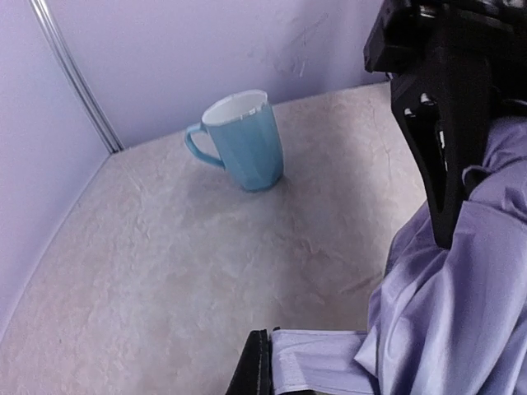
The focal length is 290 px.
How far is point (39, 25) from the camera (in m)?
0.478
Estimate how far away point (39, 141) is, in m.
0.497
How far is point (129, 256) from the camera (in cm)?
36.0
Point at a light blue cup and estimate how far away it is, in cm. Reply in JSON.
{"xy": [240, 140], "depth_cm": 31.6}
